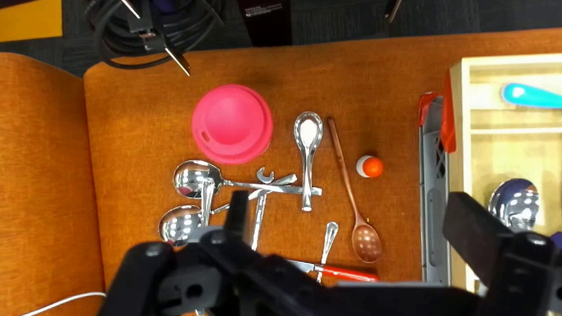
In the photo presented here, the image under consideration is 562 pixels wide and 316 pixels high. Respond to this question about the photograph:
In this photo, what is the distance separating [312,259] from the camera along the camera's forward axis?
1.875ft

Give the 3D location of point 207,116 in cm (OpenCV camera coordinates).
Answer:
(-8.4, -4.7, 41.1)

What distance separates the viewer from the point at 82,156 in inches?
24.63

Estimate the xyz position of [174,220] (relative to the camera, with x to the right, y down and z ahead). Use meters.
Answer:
(-0.165, 0.097, 0.560)

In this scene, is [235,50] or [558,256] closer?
[558,256]

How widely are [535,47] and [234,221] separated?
2.188ft

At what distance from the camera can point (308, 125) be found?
1.824 ft

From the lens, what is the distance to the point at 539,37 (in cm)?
59.6

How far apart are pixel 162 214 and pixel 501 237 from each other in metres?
0.55

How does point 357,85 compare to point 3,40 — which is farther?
point 3,40

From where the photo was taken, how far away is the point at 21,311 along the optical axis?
1.651 ft

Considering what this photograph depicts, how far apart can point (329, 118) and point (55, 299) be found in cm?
49.6

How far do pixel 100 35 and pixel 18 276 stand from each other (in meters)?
0.37

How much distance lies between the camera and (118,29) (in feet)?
1.32

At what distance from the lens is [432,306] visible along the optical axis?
8.8 cm

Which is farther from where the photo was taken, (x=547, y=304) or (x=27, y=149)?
(x=27, y=149)

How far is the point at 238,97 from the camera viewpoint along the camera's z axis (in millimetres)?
409

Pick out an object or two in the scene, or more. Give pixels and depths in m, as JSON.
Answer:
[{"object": "orange-capped bottle", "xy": [371, 167], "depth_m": 0.512}, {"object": "wooden spoon", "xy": [366, 243], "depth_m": 0.552}, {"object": "red-handled knife", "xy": [346, 273], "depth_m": 0.555}]
